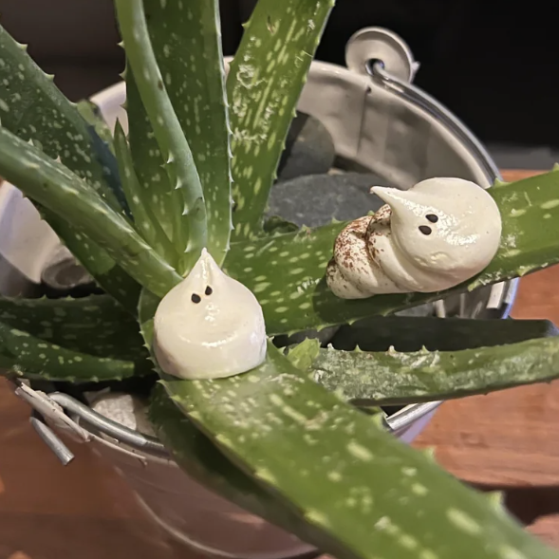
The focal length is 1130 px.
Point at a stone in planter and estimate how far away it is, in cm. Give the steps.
Location: (325, 197)
Edge pixels: (269, 204), (386, 183)
Size in the image = √((386 - 269)² + (204 - 183)²) = 119 px
Actual size ≈ 3.9 cm
Distance = focal length × actual size / size in the image = 1130 × 3.9 / 119 = 37.0 cm
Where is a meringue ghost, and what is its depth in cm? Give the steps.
Location: (417, 241)
Edge pixels: (326, 277), (499, 211)
Size in the image = √((499 - 326)² + (277 - 211)²) = 185 px
Actual size ≈ 4.4 cm
Distance = focal length × actual size / size in the image = 1130 × 4.4 / 185 = 26.9 cm
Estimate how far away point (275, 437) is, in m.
0.238
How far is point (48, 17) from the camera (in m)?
0.509
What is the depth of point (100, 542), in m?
0.362
